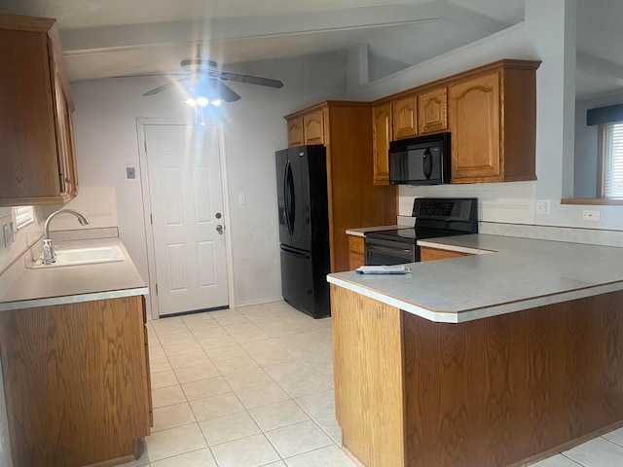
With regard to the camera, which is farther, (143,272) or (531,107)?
(143,272)

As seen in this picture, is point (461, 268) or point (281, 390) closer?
point (461, 268)

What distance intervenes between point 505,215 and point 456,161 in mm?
550

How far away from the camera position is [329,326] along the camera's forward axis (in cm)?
425

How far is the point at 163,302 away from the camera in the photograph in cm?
477

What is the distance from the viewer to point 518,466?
2051 millimetres

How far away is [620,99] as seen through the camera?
540cm

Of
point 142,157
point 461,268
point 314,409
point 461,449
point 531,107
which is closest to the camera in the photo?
point 461,449

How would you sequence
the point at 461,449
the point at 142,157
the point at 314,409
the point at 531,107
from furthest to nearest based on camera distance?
the point at 142,157 → the point at 531,107 → the point at 314,409 → the point at 461,449

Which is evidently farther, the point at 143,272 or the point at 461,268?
the point at 143,272

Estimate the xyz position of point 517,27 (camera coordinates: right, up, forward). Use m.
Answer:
(1.44, 1.44, 3.28)

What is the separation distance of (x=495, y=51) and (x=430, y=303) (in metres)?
2.62

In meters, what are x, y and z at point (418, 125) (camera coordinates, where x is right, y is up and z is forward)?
(0.87, 0.89, 3.82)

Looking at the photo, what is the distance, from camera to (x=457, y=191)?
397 centimetres

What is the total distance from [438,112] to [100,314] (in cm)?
274

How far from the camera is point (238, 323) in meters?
4.49

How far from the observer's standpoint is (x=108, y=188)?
14.5ft

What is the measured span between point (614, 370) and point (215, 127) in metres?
3.97

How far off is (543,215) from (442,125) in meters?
0.98

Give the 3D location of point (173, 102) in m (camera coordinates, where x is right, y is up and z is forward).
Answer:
(-1.36, 1.30, 4.63)

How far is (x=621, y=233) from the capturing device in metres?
2.70

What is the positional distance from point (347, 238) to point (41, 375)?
2970 millimetres

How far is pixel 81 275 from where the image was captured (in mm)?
2508
